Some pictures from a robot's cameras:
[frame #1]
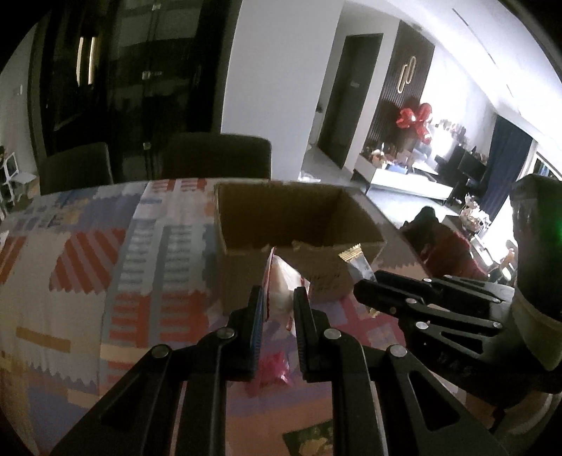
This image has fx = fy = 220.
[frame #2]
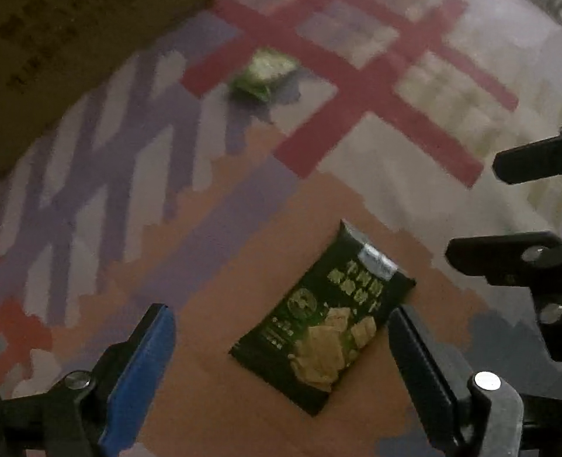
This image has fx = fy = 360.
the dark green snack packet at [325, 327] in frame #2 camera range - 0.166 m
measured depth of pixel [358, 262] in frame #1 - 0.159 m
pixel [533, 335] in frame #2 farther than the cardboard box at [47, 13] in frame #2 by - 0.023 m
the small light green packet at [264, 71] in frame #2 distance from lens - 0.214 m
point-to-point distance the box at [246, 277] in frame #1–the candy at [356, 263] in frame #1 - 0.143 m
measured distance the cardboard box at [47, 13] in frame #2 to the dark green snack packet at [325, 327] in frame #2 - 0.235 m
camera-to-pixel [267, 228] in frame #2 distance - 0.194 m
